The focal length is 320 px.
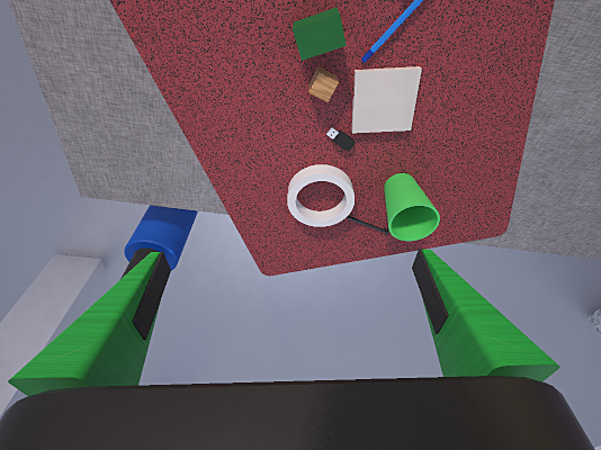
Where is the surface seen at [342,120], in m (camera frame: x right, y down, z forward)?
(0.056, -0.136, 0.412)

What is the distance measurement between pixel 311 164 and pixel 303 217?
8.5cm

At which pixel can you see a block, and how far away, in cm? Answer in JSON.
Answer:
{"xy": [319, 34], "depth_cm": 31.1}

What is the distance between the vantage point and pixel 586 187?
480 mm

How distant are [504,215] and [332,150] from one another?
1.034ft

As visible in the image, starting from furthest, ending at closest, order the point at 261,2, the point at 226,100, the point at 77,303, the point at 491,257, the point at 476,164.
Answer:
1. the point at 491,257
2. the point at 77,303
3. the point at 476,164
4. the point at 226,100
5. the point at 261,2

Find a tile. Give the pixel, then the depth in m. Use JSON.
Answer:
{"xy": [384, 99], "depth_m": 0.383}

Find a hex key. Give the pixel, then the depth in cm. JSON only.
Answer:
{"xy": [368, 224], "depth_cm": 52.9}

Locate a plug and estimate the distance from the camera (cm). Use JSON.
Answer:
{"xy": [341, 138], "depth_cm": 41.9}

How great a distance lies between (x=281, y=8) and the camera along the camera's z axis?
0.329m

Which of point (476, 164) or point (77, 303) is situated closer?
point (476, 164)

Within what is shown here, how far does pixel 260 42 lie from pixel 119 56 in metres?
0.164

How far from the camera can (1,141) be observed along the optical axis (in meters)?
1.273

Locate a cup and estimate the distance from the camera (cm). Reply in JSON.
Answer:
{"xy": [411, 217], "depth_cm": 46.1}

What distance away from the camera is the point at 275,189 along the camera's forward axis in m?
0.488

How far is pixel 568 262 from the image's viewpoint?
1.731 meters

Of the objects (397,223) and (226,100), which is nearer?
(226,100)

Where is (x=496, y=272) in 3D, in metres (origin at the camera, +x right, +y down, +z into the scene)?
(1.118, 0.271, 1.794)

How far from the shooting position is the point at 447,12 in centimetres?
32.9

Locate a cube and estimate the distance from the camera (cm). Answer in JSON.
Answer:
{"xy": [323, 84], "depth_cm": 35.7}

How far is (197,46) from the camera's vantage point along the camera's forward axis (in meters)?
0.355

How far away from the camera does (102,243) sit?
1.660 m

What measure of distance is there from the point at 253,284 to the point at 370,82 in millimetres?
1634
